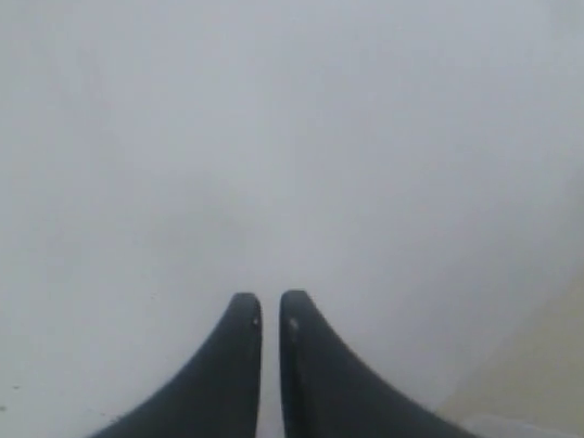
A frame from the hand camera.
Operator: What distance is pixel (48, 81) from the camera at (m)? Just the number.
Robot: 0.655
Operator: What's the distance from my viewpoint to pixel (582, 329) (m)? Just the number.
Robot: 0.998
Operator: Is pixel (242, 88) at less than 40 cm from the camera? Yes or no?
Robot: no
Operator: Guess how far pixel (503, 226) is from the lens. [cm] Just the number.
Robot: 105.8
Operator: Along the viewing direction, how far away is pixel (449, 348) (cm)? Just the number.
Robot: 98.9
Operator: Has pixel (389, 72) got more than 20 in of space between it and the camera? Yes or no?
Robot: yes
